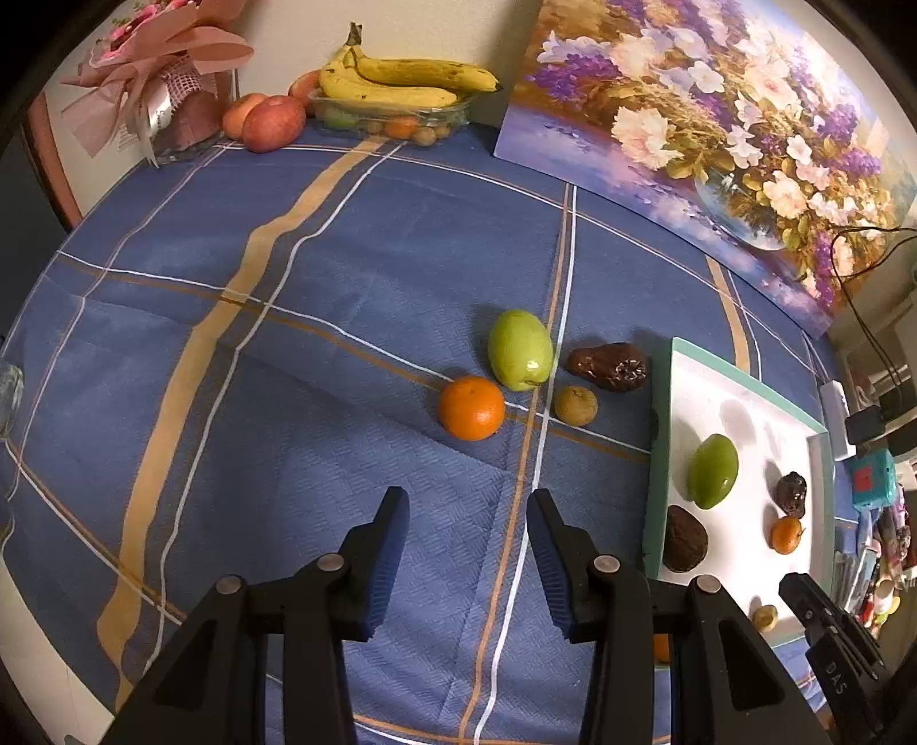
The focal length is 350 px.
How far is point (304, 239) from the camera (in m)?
0.229
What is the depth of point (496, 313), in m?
0.234
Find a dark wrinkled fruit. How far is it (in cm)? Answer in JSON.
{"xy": [608, 367], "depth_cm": 21.3}
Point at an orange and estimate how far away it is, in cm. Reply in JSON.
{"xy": [470, 407], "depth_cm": 17.9}
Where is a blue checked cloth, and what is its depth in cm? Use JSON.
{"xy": [343, 258], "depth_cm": 22.9}
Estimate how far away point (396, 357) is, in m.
0.208
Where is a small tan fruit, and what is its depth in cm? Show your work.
Location: (576, 406)
Endpoints: (575, 385), (575, 426)
Size in pixels = 426 - 385 = 41 px
Physical size ≈ 2.4 cm
Distance from the camera = focal length * physical size / size in pixels = 350 * 2.4 / 41 = 20.5 cm
